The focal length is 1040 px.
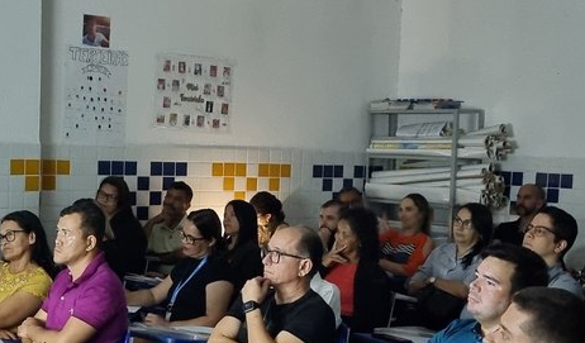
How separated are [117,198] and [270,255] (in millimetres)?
3172

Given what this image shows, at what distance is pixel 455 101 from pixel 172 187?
218 centimetres

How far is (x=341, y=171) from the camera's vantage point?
315 inches

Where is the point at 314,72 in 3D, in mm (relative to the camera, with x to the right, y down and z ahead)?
(152, -722, 7807)

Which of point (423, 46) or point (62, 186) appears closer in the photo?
point (62, 186)

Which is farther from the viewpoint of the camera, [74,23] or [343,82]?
[343,82]

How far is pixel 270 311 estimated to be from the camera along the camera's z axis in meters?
3.43

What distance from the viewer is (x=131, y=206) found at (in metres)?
6.63

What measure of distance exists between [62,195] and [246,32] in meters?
1.83

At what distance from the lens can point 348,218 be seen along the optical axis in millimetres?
5095

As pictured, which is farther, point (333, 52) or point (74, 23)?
point (333, 52)

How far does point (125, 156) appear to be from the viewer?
684cm

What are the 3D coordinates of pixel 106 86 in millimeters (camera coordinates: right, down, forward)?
(-1213, -557, 6748)

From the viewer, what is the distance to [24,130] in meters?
6.19

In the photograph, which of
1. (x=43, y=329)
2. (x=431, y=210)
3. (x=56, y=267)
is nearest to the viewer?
(x=43, y=329)

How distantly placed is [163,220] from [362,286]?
2.33 m

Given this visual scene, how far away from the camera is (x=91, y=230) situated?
12.6 ft

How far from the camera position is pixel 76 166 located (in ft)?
21.7

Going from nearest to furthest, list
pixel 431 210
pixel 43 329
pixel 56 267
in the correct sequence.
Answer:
1. pixel 43 329
2. pixel 56 267
3. pixel 431 210

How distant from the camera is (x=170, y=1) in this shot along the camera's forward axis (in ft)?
23.0

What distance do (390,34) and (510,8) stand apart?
1064mm

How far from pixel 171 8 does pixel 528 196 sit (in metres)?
2.65

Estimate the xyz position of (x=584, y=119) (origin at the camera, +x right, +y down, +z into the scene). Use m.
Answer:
(1.86, -0.32, 7.02)
